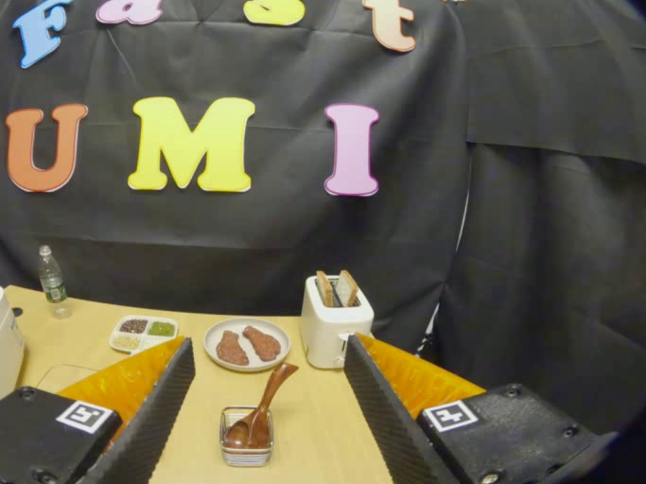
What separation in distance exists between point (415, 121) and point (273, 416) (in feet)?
3.337

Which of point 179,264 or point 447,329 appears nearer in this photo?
point 179,264

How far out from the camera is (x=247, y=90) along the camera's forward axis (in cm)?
77.2

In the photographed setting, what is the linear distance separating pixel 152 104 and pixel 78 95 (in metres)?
0.247

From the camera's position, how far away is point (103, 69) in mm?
566

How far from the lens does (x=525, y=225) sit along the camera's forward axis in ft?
2.554

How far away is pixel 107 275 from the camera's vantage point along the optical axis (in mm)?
745

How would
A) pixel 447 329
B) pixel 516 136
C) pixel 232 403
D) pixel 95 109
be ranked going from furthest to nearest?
pixel 447 329 > pixel 516 136 > pixel 95 109 > pixel 232 403

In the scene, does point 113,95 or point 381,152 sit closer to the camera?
point 113,95

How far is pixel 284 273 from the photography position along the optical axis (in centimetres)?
92.6

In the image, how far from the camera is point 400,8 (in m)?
0.795

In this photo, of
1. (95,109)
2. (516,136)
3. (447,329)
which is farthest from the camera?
(447,329)

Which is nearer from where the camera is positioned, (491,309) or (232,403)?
(232,403)

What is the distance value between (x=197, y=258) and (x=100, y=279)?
0.325m

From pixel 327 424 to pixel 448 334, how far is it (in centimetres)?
76.5

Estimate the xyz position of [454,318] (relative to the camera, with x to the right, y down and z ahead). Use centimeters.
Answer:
(51.0, 32.9, 105.4)

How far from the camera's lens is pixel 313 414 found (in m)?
0.493

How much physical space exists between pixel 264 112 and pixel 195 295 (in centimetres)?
65.7

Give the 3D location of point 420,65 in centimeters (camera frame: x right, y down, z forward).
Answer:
(37.6, -67.9, 86.1)

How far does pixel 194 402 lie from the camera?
0.470 meters

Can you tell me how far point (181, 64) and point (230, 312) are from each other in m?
0.879

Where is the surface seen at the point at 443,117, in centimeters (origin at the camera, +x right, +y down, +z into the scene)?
(44.4, -47.8, 93.5)

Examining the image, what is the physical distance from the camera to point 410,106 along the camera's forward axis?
2.939 feet
